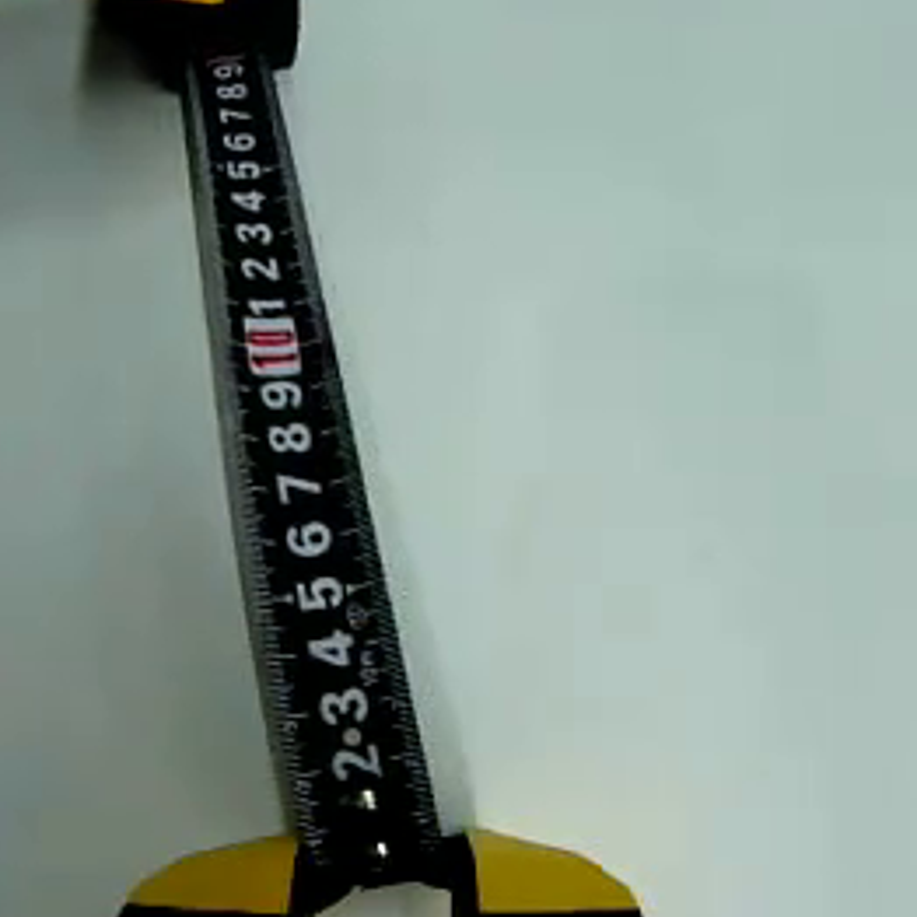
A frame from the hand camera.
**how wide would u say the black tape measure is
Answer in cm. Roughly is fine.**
2

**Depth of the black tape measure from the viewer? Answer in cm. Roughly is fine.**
12

